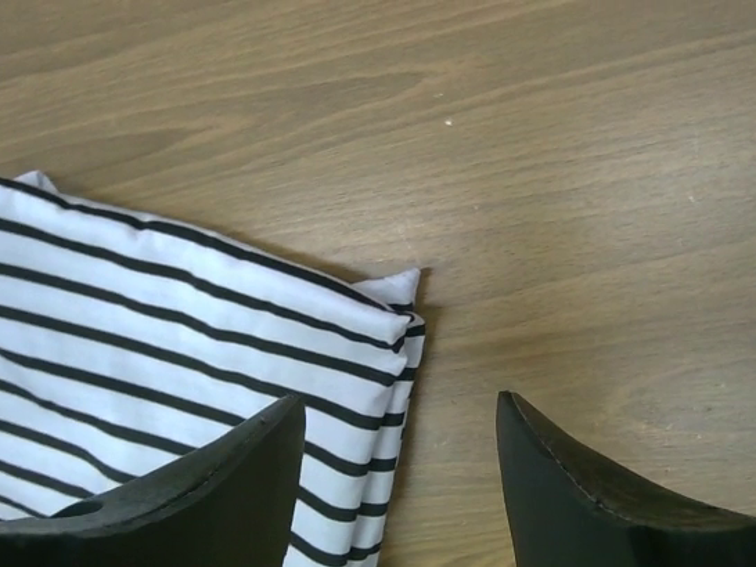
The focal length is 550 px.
If the cloth at (133, 332) were pushed a little toward the right edge of the frame, would it get farther from the centre? Format: JSON
Answer: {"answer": "no"}
In a list sorted by decreasing x-coordinate, would an object exactly at the image centre come after or before the cloth at (133, 332)? Format: JSON
Answer: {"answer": "before"}
